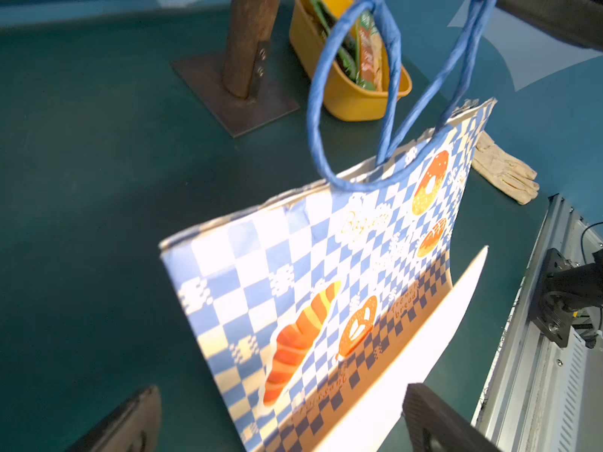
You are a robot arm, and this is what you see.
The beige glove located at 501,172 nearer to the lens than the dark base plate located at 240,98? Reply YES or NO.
NO
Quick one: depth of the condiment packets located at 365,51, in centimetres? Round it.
about 39 cm
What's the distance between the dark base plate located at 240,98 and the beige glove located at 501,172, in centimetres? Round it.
about 53 cm
